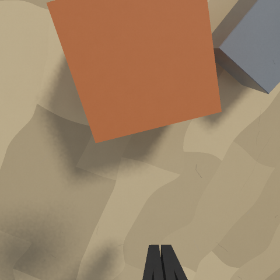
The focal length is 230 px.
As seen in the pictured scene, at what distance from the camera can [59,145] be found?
14.1 cm

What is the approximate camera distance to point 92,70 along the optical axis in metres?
0.08

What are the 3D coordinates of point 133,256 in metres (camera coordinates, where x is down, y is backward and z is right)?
(0.087, -0.175, -0.005)

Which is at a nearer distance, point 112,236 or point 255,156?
point 255,156

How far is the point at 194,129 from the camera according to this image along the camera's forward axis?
139mm

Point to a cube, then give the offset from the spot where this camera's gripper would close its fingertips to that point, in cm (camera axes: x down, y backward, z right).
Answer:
(138, 62), offset (-7.6, 2.4, -0.9)

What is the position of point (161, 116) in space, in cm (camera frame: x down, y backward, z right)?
(-0.9, -8.6, 0.8)

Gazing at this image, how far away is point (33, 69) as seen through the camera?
12.4 cm

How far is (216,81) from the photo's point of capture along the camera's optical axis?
82mm

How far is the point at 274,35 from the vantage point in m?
0.10

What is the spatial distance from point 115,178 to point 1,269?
118mm

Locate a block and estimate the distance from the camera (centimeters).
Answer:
(265, 41), 9.7 centimeters

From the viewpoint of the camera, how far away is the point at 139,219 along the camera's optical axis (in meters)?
0.16

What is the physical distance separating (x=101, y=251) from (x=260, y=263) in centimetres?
12.2

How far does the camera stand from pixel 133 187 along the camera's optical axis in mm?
153

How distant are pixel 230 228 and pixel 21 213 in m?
0.15

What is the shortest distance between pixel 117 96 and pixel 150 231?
11.7 centimetres

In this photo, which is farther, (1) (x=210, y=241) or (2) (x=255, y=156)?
(1) (x=210, y=241)
